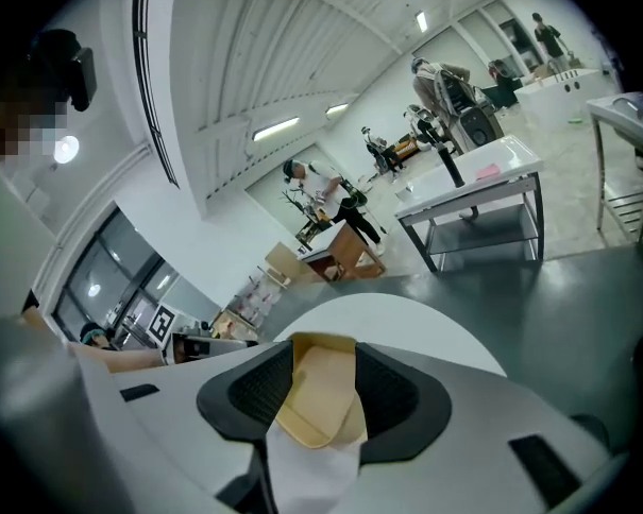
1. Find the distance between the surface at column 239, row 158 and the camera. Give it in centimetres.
290.3
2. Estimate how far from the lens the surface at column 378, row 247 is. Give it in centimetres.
206.9
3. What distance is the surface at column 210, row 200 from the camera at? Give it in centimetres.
312.3
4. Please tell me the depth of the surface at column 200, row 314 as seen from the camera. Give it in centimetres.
281.6
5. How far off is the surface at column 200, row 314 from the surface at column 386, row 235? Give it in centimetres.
389.6
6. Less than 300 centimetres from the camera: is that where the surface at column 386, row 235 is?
yes
